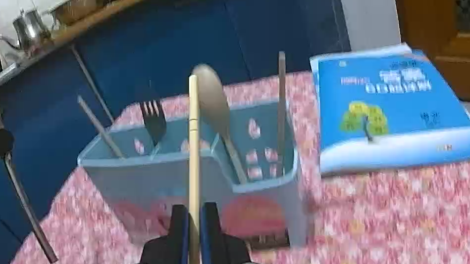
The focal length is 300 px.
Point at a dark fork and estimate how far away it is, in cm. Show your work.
Location: (153, 118)
Opposite edges: (149, 100), (159, 141)
Size in pixels = sqrt((159 - 149)^2 + (141 - 100)^2) = 42 px
Real size: about 4.1 cm
Distance = focal length * real size / size in pixels = 300 * 4.1 / 42 = 29.3 cm
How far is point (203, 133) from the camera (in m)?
0.28
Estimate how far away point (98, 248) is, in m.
0.33
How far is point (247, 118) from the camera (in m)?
0.25
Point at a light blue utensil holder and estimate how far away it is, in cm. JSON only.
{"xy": [111, 188], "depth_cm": 26.8}
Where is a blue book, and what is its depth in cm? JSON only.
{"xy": [398, 109], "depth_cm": 30.7}
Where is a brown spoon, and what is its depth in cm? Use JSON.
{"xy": [215, 99], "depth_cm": 24.7}
